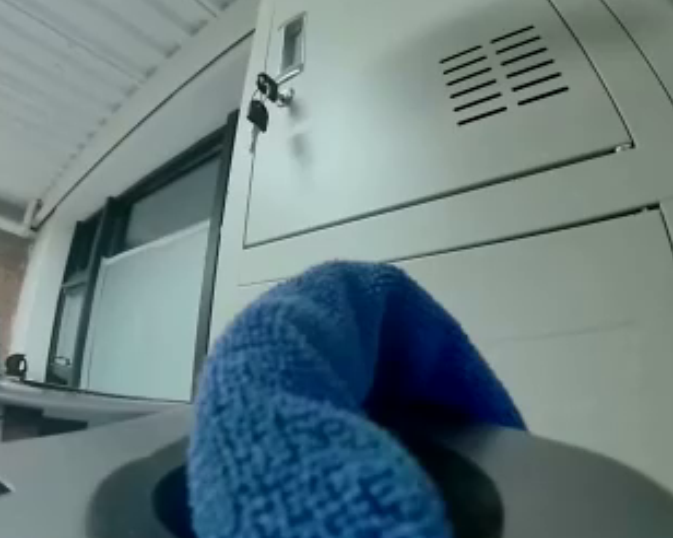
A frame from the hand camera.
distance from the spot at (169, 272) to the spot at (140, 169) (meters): 1.1
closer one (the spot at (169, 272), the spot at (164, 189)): spot at (169, 272)
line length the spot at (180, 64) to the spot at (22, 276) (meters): 3.6
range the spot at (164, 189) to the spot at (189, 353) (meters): 1.4
